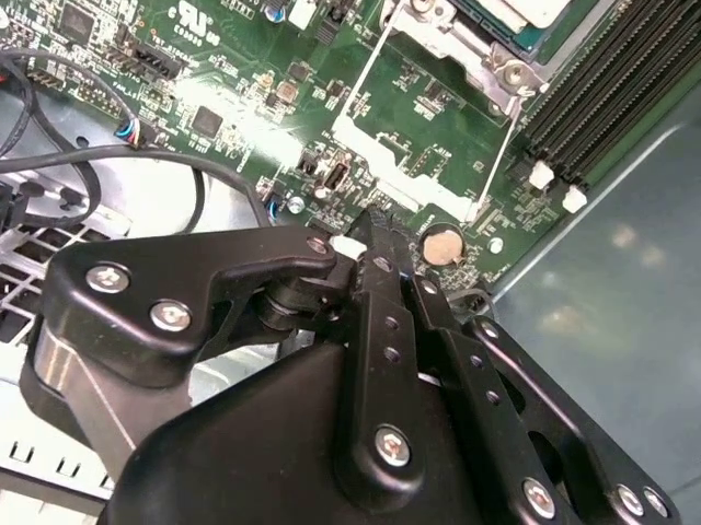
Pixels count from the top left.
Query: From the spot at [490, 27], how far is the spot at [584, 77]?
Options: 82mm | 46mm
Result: 46mm
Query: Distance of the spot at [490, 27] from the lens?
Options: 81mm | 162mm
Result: 162mm
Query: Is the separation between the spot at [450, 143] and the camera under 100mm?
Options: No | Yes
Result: No
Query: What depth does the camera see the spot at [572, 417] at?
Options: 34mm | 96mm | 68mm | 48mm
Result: 96mm
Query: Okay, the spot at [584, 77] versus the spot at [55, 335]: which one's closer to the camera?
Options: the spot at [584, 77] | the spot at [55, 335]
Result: the spot at [55, 335]
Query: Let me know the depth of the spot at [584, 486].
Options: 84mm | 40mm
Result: 84mm
